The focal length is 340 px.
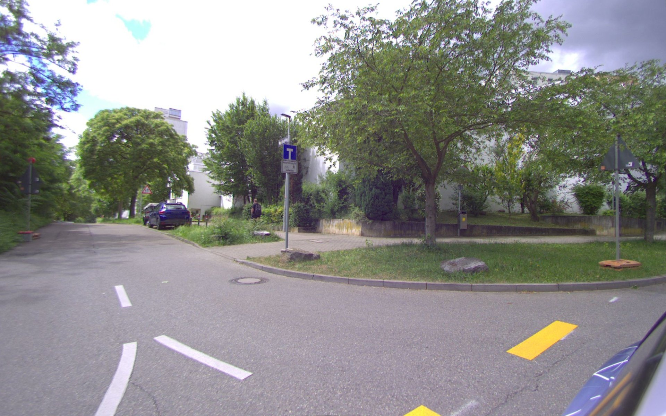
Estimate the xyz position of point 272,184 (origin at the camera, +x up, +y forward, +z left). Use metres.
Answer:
(1.31, 24.44, 3.98)

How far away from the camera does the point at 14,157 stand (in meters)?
12.6

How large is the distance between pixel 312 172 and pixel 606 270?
19053 mm

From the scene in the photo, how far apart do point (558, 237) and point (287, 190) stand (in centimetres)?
1341

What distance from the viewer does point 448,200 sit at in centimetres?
2380

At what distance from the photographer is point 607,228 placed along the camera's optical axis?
17.3 m

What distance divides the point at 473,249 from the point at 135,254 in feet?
33.2

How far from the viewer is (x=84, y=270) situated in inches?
296

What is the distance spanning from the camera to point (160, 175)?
34.9 meters

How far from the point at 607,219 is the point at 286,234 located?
633 inches

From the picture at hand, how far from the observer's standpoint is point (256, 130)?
2257cm

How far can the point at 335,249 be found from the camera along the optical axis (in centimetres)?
1069

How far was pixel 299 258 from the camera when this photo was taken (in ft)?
27.4

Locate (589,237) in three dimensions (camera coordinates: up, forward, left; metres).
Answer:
(-1.46, 15.40, -11.66)

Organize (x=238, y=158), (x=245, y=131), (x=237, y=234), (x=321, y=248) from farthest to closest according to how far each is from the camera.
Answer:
(x=238, y=158)
(x=245, y=131)
(x=237, y=234)
(x=321, y=248)

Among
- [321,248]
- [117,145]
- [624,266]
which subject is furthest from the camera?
[117,145]

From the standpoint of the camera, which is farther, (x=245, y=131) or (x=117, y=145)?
(x=117, y=145)

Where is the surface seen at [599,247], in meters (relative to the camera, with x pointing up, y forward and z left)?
(-1.39, 11.53, -9.07)

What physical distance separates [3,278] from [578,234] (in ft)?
68.5

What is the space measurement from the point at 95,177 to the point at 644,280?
3743cm

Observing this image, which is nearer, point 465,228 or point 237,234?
point 237,234

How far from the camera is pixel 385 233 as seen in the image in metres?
16.1

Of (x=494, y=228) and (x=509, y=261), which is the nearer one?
(x=509, y=261)
